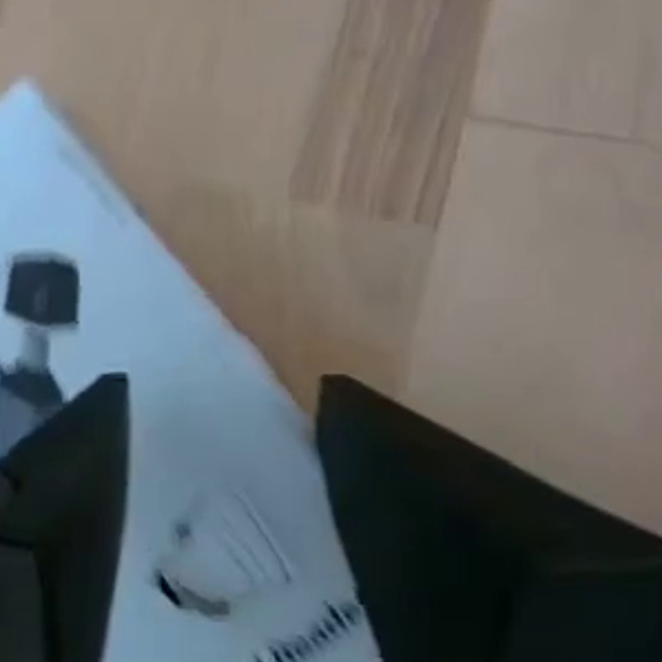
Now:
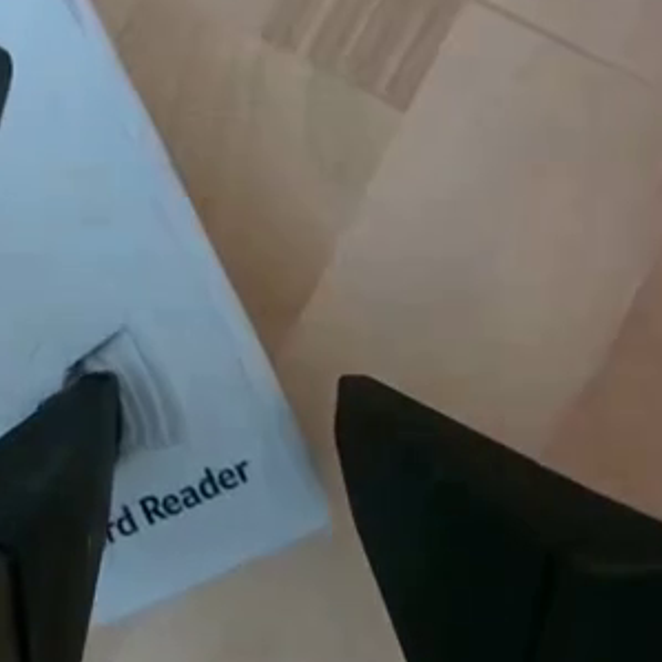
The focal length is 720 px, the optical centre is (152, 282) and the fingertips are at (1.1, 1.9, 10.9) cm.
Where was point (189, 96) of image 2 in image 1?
[237, 262]
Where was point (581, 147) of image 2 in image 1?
[619, 217]
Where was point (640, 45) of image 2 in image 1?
[648, 115]
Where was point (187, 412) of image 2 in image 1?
[293, 551]
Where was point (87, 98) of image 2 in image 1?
[142, 282]
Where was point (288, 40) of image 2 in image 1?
[313, 195]
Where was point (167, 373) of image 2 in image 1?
[266, 516]
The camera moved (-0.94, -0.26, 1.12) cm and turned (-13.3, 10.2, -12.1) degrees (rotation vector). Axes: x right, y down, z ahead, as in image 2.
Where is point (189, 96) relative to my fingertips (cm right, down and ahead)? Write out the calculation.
In image 1: (237, 262)
Lens distortion: small
With the camera's turn undone = (237, 262) rotated by (13.3, -10.2, 12.1) degrees = (130, 97)
Parallax in x = 130 - 189 = -59 px
Pixels from centre = 130 - 152 = -22 px
Depth = (focal length · move right - pixels from centre · move ahead) / parallax = (720 · (-0.94) - (-22) · 1.12) / (-59) = (-676.8 - (-24.64)) / (-59) = -652.16 / (-59) = 11.1 cm
Right of the camera = (x - centre x) · depth / focal length = (189 - 152) · 11.1 / 720 = 0.6 cm
Down from the camera = (y - centre y) · depth / focal length = (96 - 282) · 11.1 / 720 = -2.9 cm
Offset = (right, down, depth) - fingertips = (0.6, -2.9, 11.1) - (1.1, 1.9, 10.9) = (-0.5, -4.8, 0.2) cm
Between the fingers? no
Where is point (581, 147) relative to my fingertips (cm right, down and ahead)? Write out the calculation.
In image 1: (619, 217)
Lens distortion: small
With the camera's turn undone = (619, 217) rotated by (13.3, -10.2, 12.1) degrees = (486, 140)
Parallax in x = 486 - 581 = -95 px
Pixels from centre = 486 - 152 = 334 px
Depth = (focal length · move right - pixels from centre · move ahead) / parallax = (720 · (-0.94) - 334 · 1.12) / (-95) = (-676.8 - 374.08) / (-95) = -1050.88 / (-95) = 11.1 cm
Right of the camera = (x - centre x) · depth / focal length = (581 - 152) · 11.1 / 720 = 6.6 cm
Down from the camera = (y - centre y) · depth / focal length = (147 - 282) · 11.1 / 720 = -2.1 cm
Offset = (right, down, depth) - fingertips = (6.6, -2.1, 11.1) - (1.1, 1.9, 10.9) = (5.5, -4.0, 0.2) cm
Between the fingers? no
